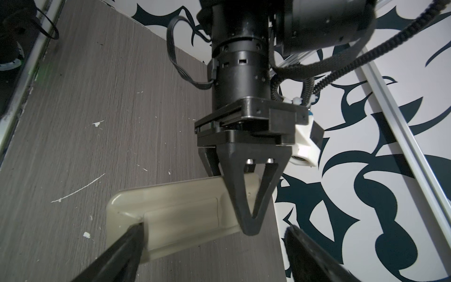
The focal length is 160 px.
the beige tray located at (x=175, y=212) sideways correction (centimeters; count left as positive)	+2.8
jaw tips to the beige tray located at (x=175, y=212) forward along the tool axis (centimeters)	2.1
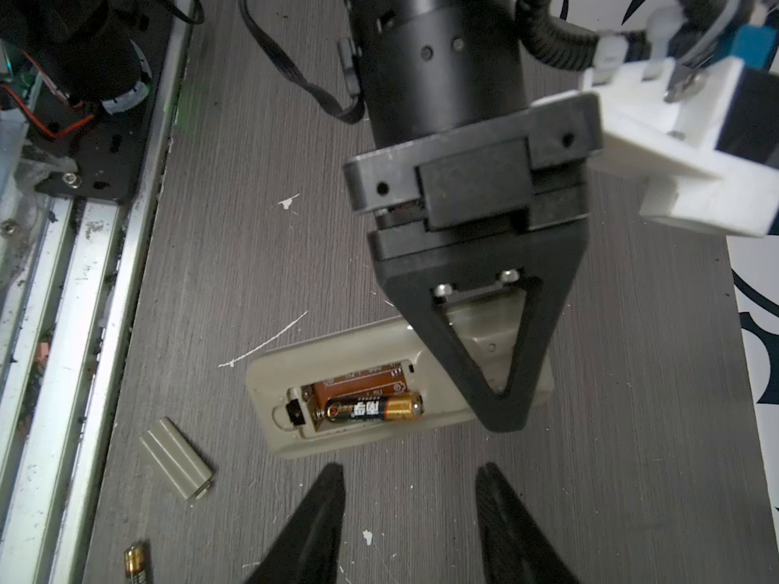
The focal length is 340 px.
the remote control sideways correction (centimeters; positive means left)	+2.4
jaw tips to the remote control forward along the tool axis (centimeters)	5.4
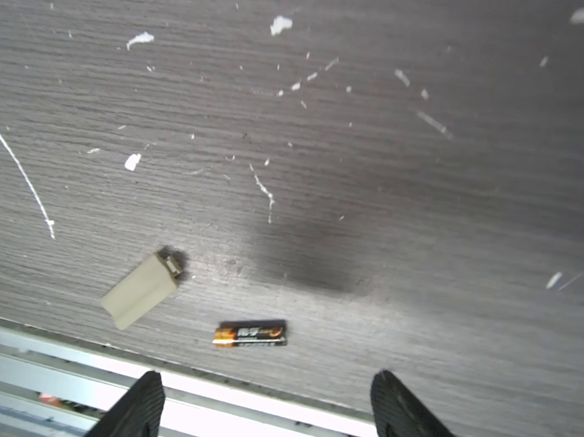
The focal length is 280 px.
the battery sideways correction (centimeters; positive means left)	+0.9
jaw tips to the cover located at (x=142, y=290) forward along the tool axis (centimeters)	7.3
